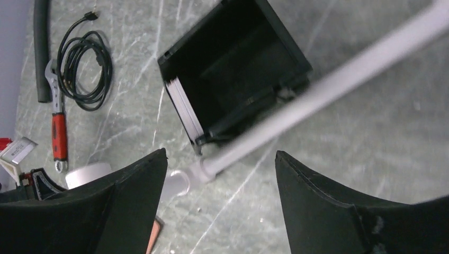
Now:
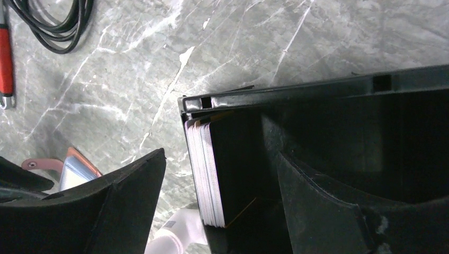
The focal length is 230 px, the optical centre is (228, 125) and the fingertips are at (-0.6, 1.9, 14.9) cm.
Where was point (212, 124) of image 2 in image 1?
[182, 78]
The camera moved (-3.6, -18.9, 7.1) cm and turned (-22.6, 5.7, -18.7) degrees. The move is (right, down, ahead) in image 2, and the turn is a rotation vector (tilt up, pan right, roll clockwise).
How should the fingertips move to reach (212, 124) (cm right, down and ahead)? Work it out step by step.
In image 1: (182, 78)
Lens distortion: small
With the camera's turn undone = (182, 78) rotated by (22.6, -5.7, 18.7) degrees = (185, -53)
Shift in y = -53 - 124 = -177 px
Pixels from centre = -53 - 125 = -178 px
Depth = (focal length × move down - pixels from centre × move ahead) / shift = (230 × (-18.9) - (-178) × 7.1) / (-177) = (-4347 - (-1263.8)) / (-177) = -3083.2 / (-177) = 17.4 cm
Right of the camera = (x - centre x) × depth / focal length = (212 - 228) × 17.4 / 230 = -1.2 cm
Down from the camera = (y - centre y) × depth / focal length = (124 - 125) × 17.4 / 230 = -0.1 cm
From the fingertips = (right, down, depth) - fingertips = (-1.2, -0.1, 17.4) - (-0.6, 1.9, 14.9) = (-0.6, -2.0, 2.5) cm
Would the fingertips close on that exact spot? no
